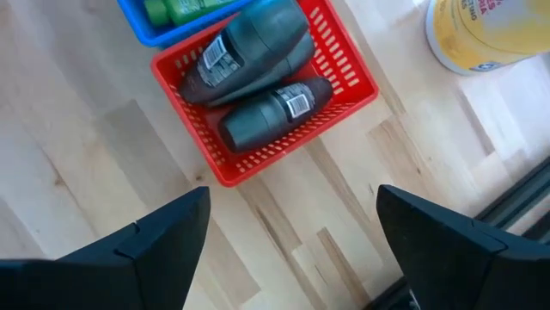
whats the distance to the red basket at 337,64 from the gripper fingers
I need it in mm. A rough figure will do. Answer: 186 millimetres.
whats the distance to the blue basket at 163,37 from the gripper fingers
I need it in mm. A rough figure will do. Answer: 170 millimetres.
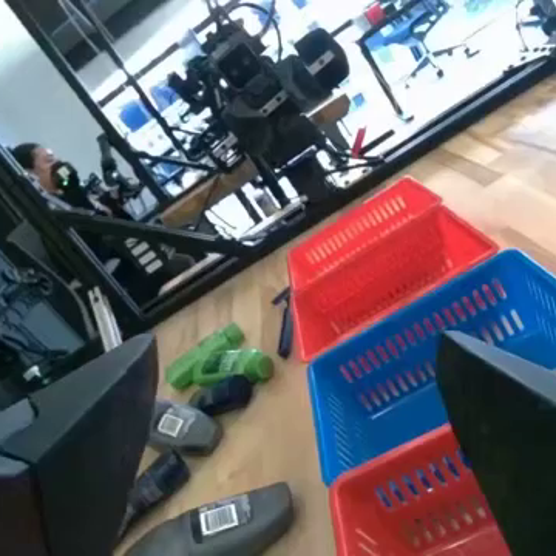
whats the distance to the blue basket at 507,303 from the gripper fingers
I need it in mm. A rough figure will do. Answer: 255 millimetres.
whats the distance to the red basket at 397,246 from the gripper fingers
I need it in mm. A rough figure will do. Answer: 344 millimetres.
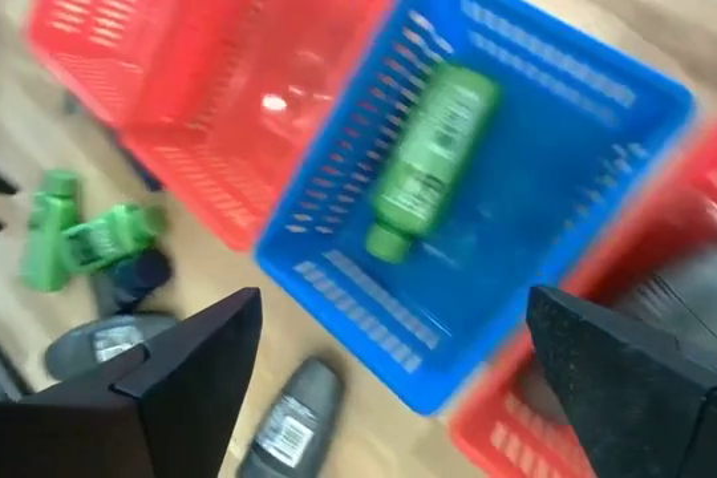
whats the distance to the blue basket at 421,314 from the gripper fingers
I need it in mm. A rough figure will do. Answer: 128 millimetres.
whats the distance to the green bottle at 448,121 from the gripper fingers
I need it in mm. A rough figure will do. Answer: 114 millimetres.
